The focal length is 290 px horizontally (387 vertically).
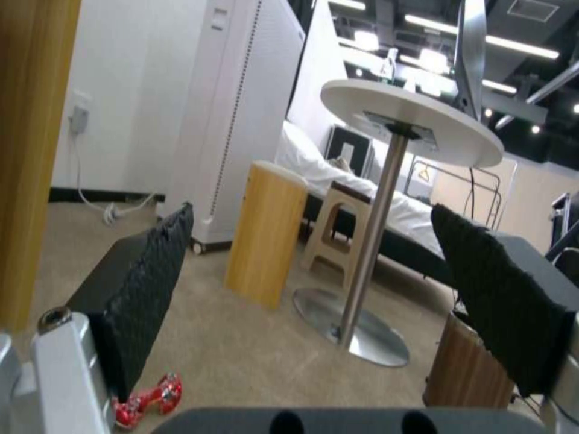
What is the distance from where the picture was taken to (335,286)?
1.877 meters

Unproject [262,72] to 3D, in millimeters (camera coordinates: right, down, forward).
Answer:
(-140, -549, 1496)

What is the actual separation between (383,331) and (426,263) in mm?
941

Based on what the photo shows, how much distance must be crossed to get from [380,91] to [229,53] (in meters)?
0.733

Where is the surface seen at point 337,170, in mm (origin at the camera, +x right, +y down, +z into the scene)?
(400, -284, 2478)

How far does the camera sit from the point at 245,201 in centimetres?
122.5

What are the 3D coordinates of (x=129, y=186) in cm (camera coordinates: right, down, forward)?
(-91.6, -12.5, 167.0)

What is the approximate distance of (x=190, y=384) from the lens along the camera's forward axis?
0.699 metres

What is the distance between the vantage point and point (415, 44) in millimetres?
7033

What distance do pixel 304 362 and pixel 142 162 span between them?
1.313 metres

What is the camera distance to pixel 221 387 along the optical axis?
0.731m

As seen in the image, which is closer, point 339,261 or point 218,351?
point 218,351

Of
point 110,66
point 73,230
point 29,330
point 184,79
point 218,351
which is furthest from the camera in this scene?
point 184,79

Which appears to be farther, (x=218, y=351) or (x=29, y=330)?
(x=218, y=351)

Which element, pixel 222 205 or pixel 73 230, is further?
pixel 222 205

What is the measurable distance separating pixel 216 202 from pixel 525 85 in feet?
27.159

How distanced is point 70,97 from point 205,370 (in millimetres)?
1133

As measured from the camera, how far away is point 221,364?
0.807m

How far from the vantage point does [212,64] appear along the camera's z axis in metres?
1.405

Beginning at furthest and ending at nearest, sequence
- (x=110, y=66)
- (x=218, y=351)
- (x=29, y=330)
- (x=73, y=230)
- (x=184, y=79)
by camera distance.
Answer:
(x=184, y=79) → (x=110, y=66) → (x=73, y=230) → (x=218, y=351) → (x=29, y=330)

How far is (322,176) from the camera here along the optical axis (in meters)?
2.475

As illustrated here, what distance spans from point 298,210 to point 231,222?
0.547m

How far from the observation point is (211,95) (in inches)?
55.41
